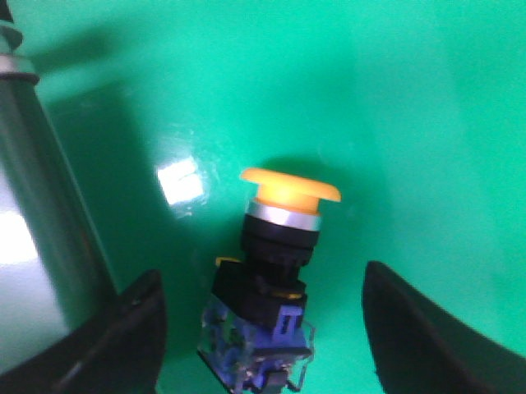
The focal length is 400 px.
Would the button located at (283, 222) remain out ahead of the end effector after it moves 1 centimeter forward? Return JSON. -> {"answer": true}
